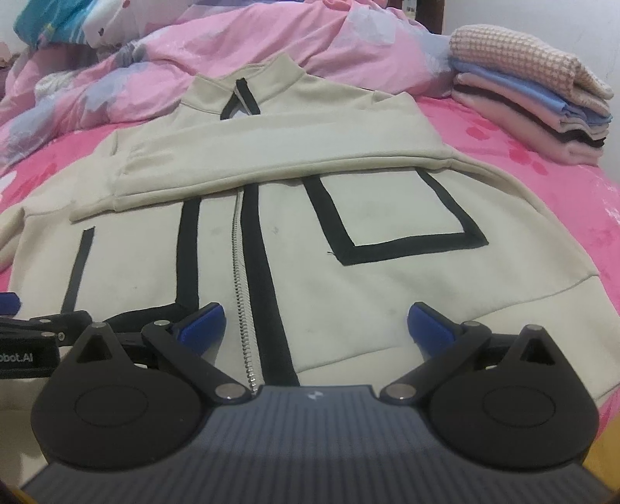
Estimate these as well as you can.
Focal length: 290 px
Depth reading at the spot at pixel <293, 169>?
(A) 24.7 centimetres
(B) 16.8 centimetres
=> (A) 24.7 centimetres
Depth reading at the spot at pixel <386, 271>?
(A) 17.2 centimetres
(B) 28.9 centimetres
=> (A) 17.2 centimetres
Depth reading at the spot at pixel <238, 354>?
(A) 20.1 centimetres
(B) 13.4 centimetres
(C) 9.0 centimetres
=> (B) 13.4 centimetres
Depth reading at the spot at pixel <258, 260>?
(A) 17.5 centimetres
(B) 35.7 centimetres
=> (A) 17.5 centimetres
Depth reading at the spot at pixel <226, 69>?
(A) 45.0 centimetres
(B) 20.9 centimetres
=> (A) 45.0 centimetres
